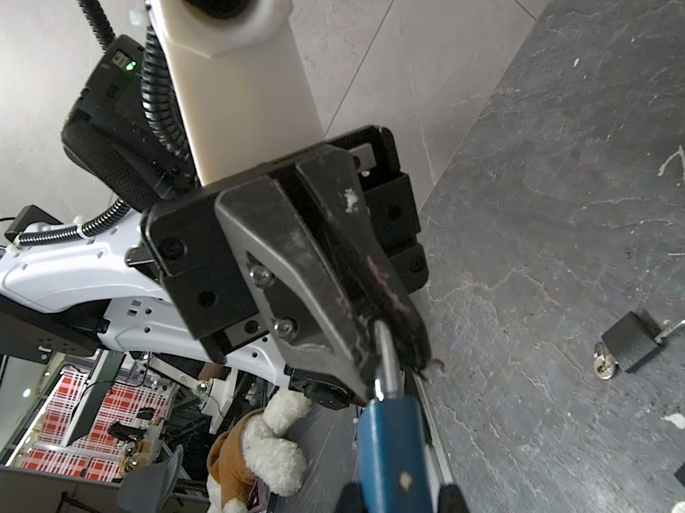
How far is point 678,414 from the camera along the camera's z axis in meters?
0.228

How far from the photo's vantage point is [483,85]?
0.676 meters

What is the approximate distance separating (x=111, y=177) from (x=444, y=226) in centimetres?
44.4

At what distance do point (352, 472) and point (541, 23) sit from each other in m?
0.633

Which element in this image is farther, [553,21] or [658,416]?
[553,21]

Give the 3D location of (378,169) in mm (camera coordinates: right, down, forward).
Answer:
(17, -36, 185)

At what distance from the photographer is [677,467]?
0.219 meters

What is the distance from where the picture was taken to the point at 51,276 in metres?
0.362

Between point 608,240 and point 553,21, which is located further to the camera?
point 553,21

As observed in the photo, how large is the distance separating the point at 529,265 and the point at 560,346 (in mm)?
93

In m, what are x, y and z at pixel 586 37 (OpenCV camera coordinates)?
(0.282, -0.237, 0.446)

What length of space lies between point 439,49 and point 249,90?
1.967 feet

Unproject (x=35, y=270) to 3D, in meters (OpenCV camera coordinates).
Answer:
(-0.239, 0.011, 0.370)

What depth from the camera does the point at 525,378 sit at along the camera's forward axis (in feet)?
1.143

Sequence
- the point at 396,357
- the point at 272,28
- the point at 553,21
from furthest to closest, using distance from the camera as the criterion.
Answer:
the point at 553,21 → the point at 272,28 → the point at 396,357

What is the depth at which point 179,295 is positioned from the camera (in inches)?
6.47

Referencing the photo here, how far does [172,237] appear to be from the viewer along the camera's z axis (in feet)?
0.510

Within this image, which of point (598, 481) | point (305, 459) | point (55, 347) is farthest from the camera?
point (305, 459)

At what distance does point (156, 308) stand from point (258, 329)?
0.977ft

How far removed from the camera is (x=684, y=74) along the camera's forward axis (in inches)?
12.23

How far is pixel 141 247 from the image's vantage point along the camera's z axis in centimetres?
31.7

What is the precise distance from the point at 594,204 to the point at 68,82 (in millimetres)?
696

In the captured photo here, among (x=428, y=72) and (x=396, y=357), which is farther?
(x=428, y=72)
